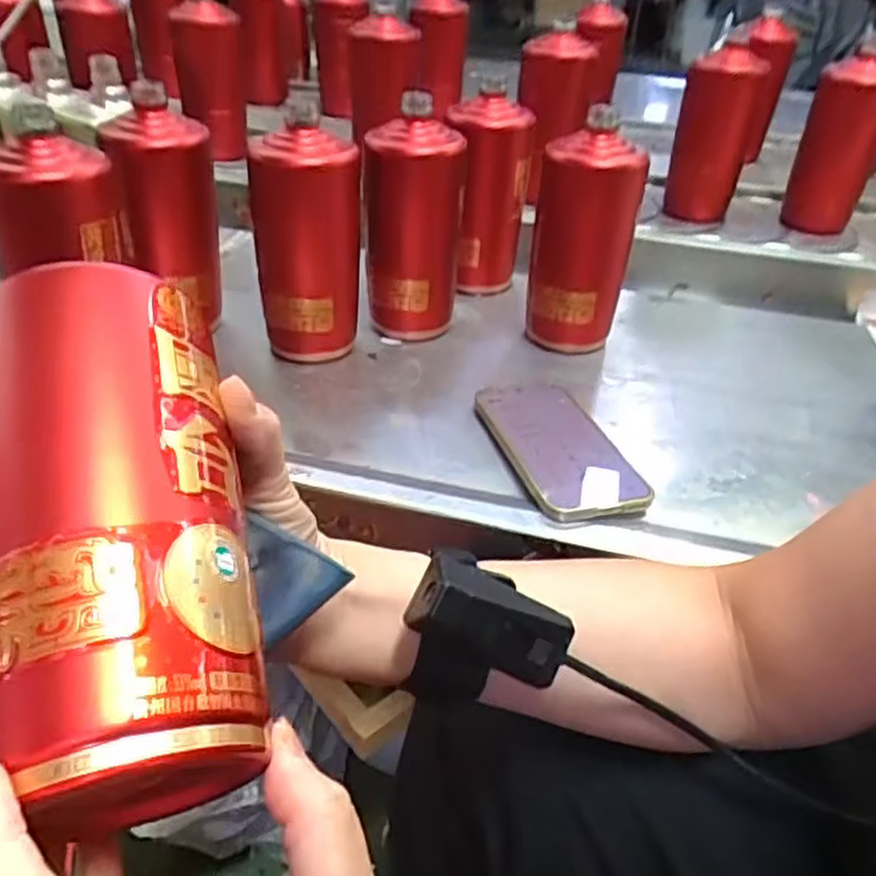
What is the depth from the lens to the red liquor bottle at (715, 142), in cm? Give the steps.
Opposite edges: (736, 40), (687, 222)
Physical span across the line of sight ≈ 22.0 cm
Span in pixels = √((736 - 687)² + (222 - 40)²) = 188 px
Focal length ≈ 730 px
Depth = focal length · physical span / span in pixels = 730 · 22.0 / 188 = 85.4 cm
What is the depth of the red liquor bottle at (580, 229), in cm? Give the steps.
Opposite edges: (606, 105), (560, 351)
Physical span across the line of sight ≈ 21.5 cm
Span in pixels = √((606 - 560)² + (351 - 105)²) = 250 px
Depth = focal length · physical span / span in pixels = 730 · 21.5 / 250 = 62.8 cm
